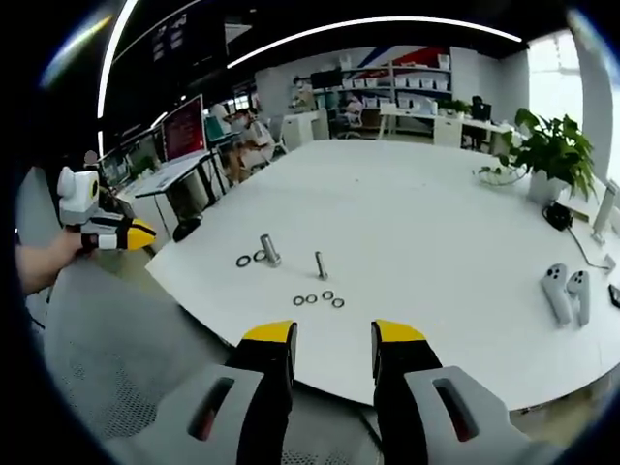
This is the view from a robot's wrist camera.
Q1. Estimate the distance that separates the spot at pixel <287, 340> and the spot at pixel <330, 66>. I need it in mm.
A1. about 5938 mm

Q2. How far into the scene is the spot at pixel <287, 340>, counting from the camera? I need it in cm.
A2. about 8.4 cm

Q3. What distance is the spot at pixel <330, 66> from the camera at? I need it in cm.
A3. about 403.6 cm

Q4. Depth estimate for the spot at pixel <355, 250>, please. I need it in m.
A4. about 0.402 m

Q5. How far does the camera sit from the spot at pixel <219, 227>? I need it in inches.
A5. about 21.8 in

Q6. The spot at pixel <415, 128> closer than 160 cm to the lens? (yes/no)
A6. no

